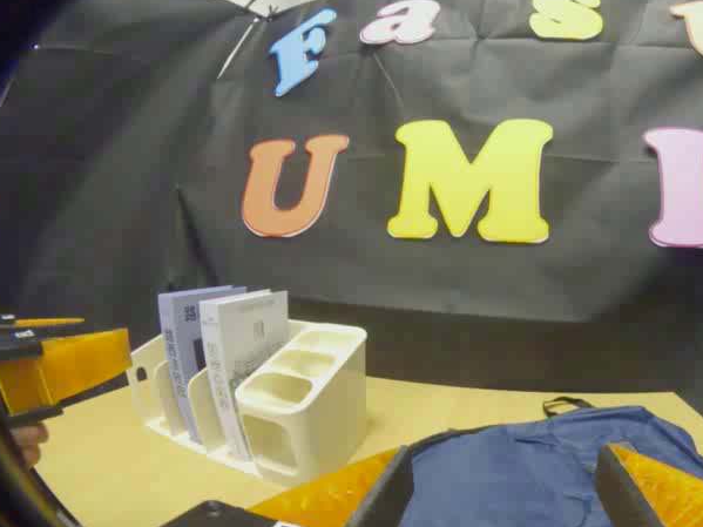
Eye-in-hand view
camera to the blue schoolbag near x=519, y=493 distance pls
The depth of the blue schoolbag near x=519, y=493 is 292 mm.
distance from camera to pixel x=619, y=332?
From where the picture was taken, pixel x=619, y=332 is about 603 mm away.
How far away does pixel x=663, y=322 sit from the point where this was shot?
Pixel x=663, y=322 is at a depth of 555 mm.
